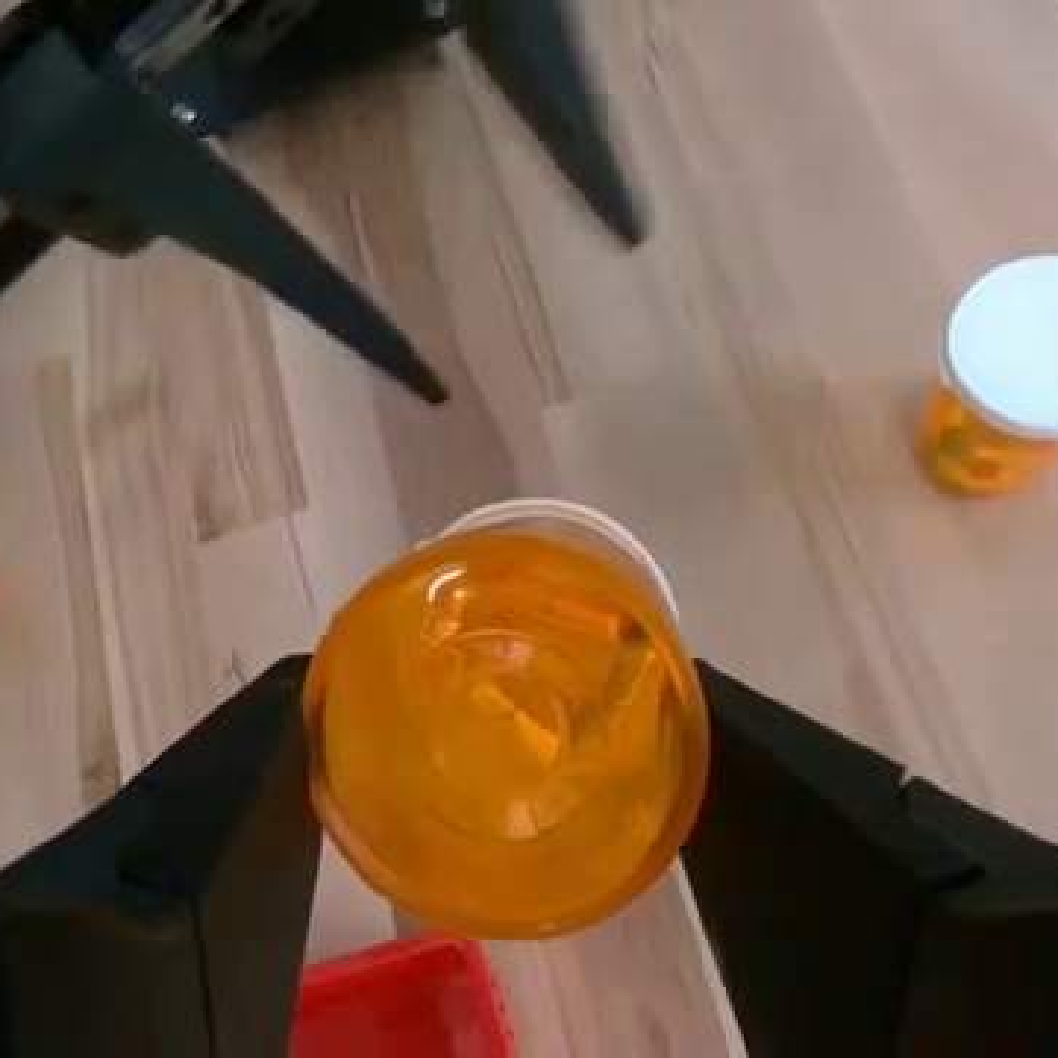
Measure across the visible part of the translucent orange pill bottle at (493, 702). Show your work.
Physical size ≈ 3.8 cm
Opposite edges: (440, 539), (567, 930)
Size in the image = sqrt((567 - 440)^2 + (930 - 539)^2) = 411 px
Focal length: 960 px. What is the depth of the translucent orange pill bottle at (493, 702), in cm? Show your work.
Depth = focal length * physical size / size in the image = 960 * 3.8 / 411 = 8.9 cm
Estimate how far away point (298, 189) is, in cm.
38.1
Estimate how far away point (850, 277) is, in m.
0.309
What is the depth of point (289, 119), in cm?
39.1
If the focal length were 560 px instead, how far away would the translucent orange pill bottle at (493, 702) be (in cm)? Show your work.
Depth = focal length * physical size / size in the image = 560 * 3.8 / 411 = 5.2 cm
